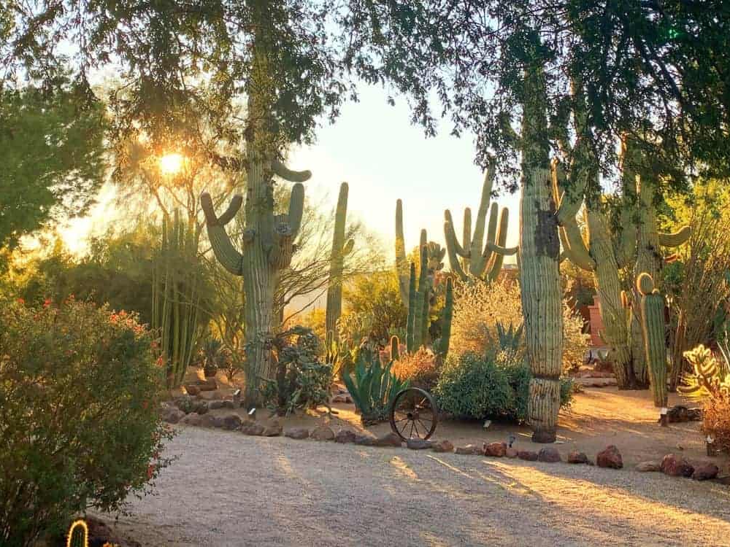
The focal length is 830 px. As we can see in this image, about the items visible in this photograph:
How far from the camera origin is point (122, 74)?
677 cm

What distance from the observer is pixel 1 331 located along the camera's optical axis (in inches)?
185

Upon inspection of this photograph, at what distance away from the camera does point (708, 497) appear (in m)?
7.41

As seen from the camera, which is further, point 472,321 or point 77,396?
point 472,321

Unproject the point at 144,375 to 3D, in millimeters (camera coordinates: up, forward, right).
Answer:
(-617, 5007, -1338)

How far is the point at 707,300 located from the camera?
15965 millimetres

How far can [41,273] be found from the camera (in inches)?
812

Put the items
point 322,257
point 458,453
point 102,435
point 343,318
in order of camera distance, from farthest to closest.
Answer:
point 343,318
point 322,257
point 458,453
point 102,435

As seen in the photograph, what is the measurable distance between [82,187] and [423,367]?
11236mm

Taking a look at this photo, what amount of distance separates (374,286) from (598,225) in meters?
9.07

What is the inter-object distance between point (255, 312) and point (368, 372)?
293 cm

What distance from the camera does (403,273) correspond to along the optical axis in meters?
25.2

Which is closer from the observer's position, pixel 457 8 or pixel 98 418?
pixel 98 418

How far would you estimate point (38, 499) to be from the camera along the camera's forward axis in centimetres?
456

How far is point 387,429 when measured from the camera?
38.7 ft

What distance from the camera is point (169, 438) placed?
5.26m

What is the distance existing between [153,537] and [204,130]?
379 centimetres

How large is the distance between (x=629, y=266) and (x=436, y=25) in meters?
14.4

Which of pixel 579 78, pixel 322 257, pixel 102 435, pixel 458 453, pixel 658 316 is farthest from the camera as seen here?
pixel 322 257

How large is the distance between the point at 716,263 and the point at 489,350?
5.44 m

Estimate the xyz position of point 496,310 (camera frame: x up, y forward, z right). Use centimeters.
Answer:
(-79, 1790, 284)

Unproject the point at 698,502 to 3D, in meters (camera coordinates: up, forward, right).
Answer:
(-1.98, 7.20, 2.88)

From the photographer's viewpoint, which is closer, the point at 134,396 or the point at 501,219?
the point at 134,396
